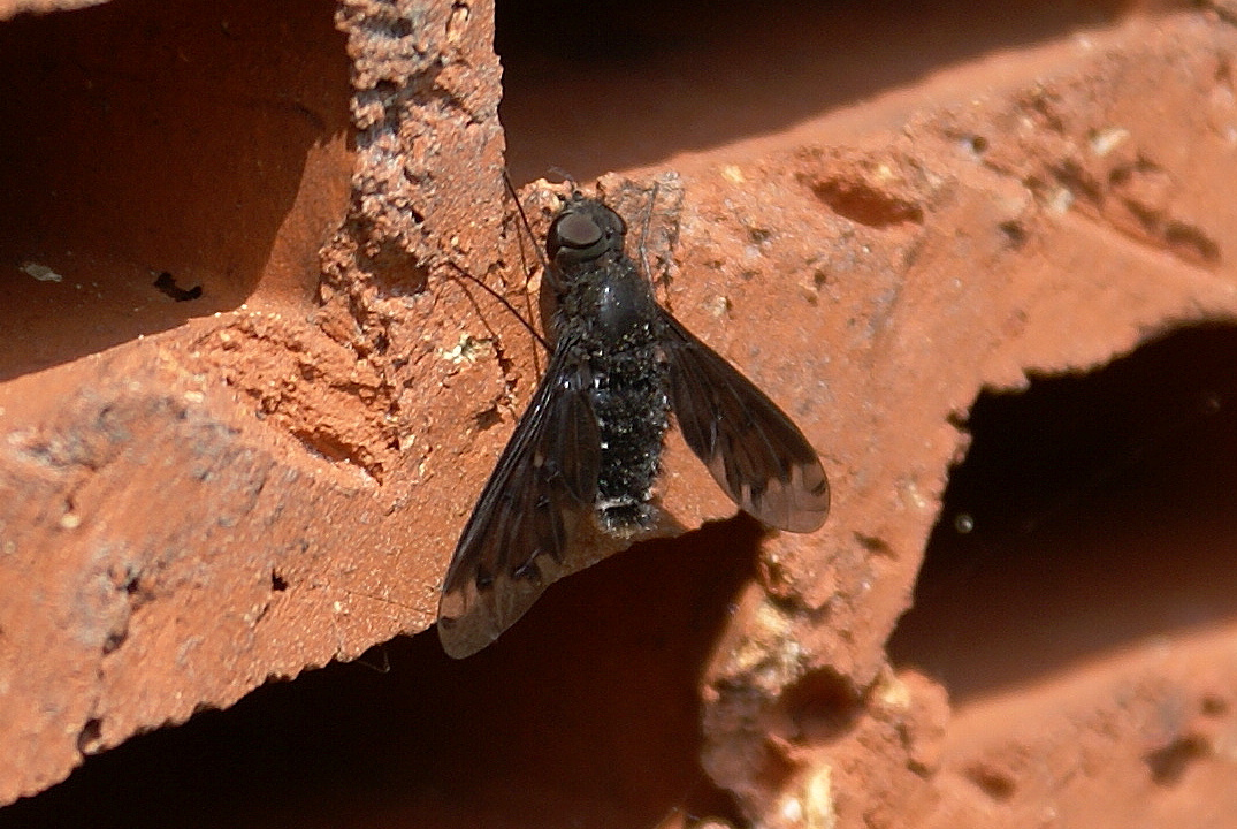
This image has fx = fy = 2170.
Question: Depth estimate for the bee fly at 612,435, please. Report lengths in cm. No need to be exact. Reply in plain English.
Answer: The camera sees the bee fly at 612,435 at a depth of 7 centimeters.

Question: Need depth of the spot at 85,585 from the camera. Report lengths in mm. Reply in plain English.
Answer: In this image, the depth of the spot at 85,585 is roughly 58 millimeters.

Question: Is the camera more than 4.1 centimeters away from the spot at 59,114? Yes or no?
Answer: Yes.

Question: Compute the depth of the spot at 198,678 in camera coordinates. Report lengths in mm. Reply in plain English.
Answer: The spot at 198,678 lies at roughly 61 millimeters from the camera.

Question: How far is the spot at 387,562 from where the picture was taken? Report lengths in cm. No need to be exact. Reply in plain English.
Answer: From where the picture was taken, the spot at 387,562 is about 6 centimeters away.

